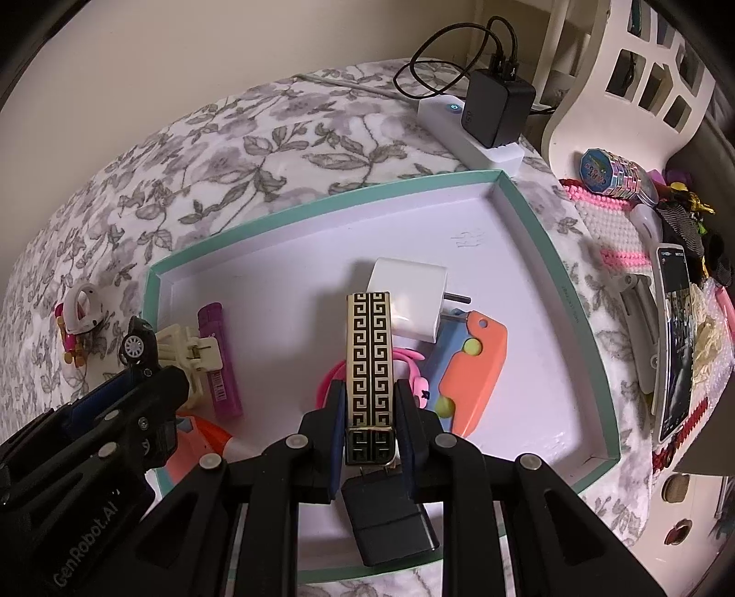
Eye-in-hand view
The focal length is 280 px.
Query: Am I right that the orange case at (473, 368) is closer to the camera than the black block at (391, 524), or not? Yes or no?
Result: no
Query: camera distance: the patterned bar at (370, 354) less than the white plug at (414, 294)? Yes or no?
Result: yes
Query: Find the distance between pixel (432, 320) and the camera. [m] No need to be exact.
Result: 0.14m
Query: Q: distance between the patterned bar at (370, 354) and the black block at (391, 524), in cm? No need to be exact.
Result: 9cm
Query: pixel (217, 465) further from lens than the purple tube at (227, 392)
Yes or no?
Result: no
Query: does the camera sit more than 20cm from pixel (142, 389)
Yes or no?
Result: no
